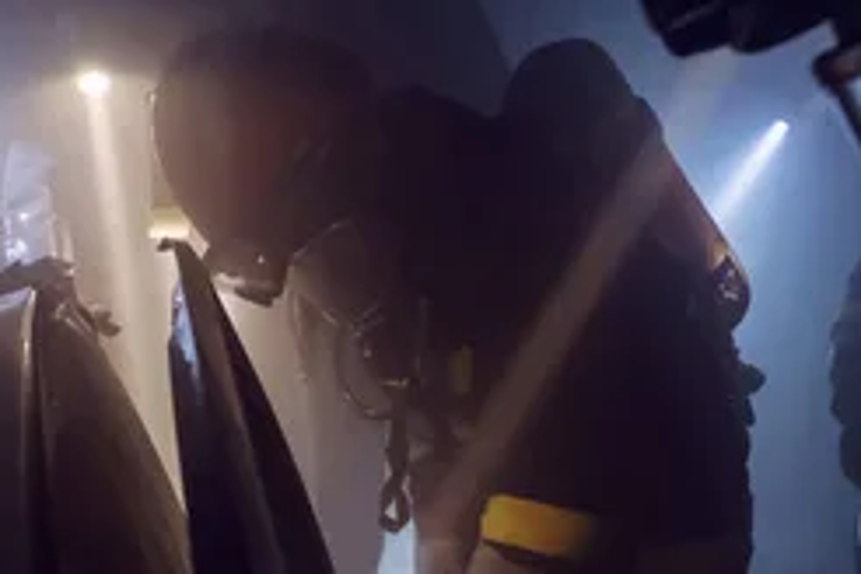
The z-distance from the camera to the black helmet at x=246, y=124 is 112.3 cm.
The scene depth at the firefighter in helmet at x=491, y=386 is 112.2 cm.
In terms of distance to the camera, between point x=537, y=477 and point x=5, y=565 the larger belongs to point x=537, y=477.
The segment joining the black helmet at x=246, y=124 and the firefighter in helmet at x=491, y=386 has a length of 37.3 cm.
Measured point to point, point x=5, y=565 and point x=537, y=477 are 72.9 cm apart.
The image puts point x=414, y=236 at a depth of 109.5 cm.
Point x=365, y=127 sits 108.0 cm from the camera.
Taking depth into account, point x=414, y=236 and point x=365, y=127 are 11.8 cm apart.
